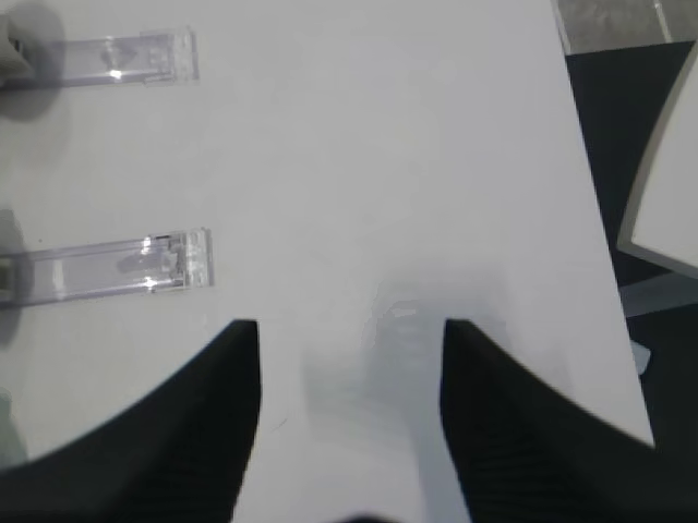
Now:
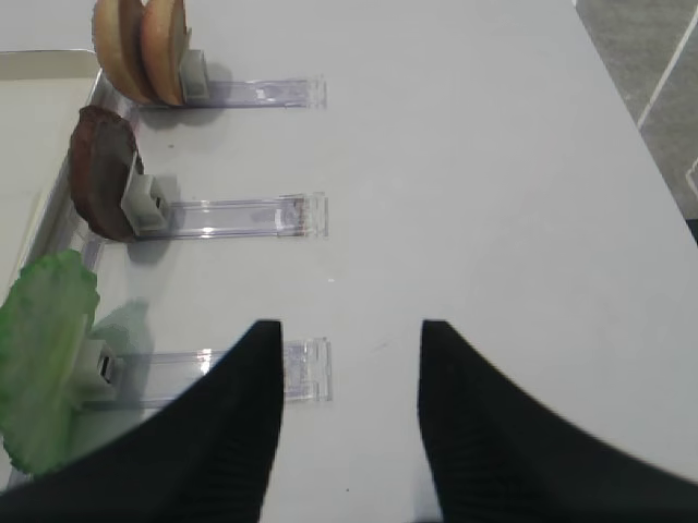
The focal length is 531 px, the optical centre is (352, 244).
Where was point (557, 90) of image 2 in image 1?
[486, 42]
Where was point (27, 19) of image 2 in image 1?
out of view
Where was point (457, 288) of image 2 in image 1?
[361, 343]
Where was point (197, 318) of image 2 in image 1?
[74, 412]
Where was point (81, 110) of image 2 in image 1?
out of view
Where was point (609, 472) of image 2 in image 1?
on the gripper
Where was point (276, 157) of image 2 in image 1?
[139, 169]
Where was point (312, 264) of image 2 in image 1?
[199, 327]
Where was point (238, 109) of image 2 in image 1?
[77, 89]
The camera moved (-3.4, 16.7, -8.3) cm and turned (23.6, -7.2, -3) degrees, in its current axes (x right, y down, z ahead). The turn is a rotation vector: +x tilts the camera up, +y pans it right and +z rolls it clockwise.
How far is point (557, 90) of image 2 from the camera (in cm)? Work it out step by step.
Same point in image 1: (486, 42)
Lens distortion: small
With the camera's turn undone = (486, 42) rotated by (-23.6, 7.2, 3) degrees = (554, 275)
Parallax in y = 275 - 90 = 185 px
Pixels from centre = 275 - 244 = 31 px
Depth = (focal length * move down - pixels from centre * move ahead) / parallax = (531 * 16.7 - 31 * (-8.3)) / 185 = (8867.7 - (-257.3)) / 185 = 9125 / 185 = 49.3 cm
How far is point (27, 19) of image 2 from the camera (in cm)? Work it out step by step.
Same point in image 1: out of view, so can't triangulate
Depth ≈ 56.3 cm
